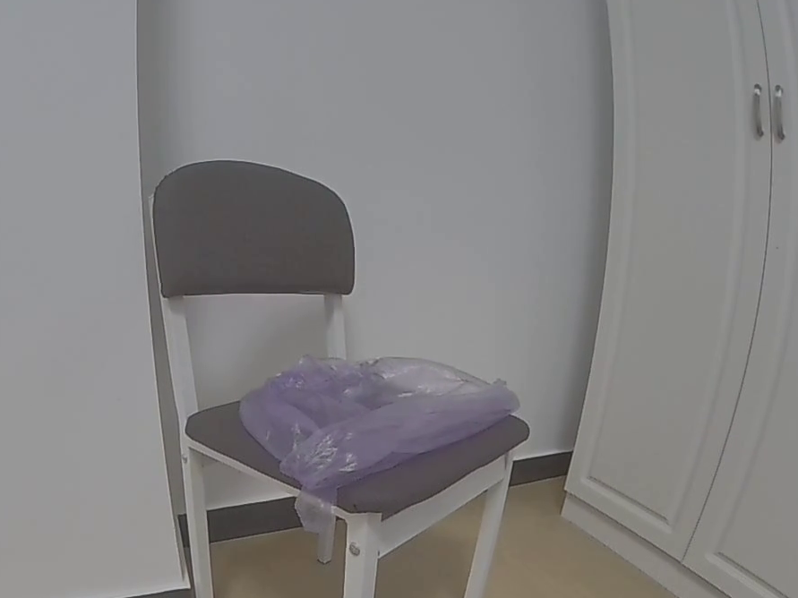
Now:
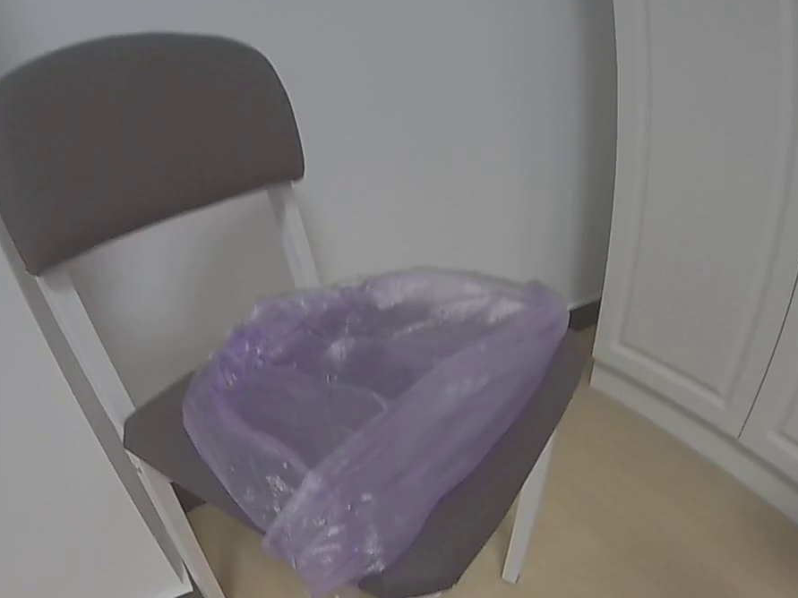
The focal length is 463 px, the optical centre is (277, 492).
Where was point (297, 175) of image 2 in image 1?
[347, 290]
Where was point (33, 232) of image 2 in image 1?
[174, 268]
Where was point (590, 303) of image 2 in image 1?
[568, 450]
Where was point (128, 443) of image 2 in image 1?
[187, 430]
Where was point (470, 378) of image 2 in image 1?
[431, 406]
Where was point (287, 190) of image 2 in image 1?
[337, 299]
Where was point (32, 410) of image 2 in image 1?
[124, 390]
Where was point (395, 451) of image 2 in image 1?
[374, 424]
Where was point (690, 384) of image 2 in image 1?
[644, 513]
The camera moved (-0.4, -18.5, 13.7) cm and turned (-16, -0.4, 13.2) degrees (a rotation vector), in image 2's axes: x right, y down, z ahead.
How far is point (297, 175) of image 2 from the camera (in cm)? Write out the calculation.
Match in image 1: (347, 290)
Lens distortion: too large to triangulate
Depth by eye ≈ 53.0 cm
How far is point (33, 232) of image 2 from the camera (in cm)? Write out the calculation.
Match in image 1: (174, 268)
Lens distortion: too large to triangulate
Depth by eye ≈ 34.7 cm
